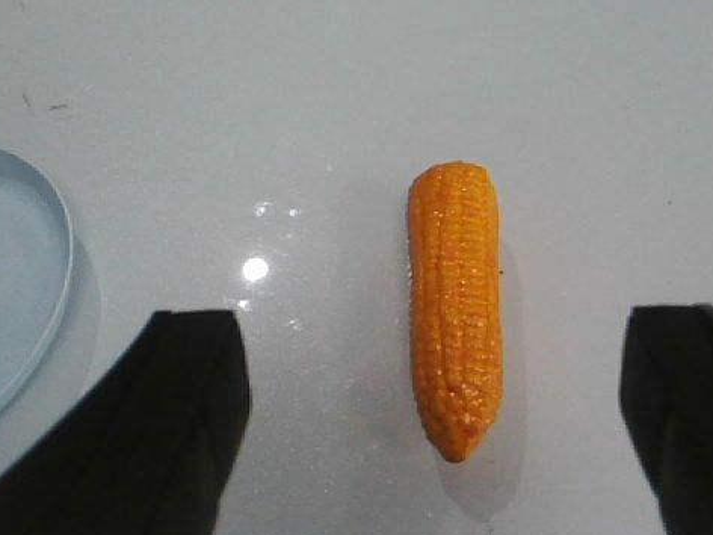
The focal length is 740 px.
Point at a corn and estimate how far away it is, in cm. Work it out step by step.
Position in the image: (453, 207)
Edges: (452, 162), (459, 461)
Size in the image = √((459 - 452)² + (461 - 162)²) = 299 px
Actual size ≈ 13.3 cm
Distance from the camera = focal length × actual size / size in the image = 740 × 13.3 / 299 = 32.9 cm
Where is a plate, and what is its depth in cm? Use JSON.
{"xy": [3, 218], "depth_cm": 39.4}
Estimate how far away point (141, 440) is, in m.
0.082
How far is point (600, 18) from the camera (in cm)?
48.1
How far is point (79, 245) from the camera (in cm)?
38.3
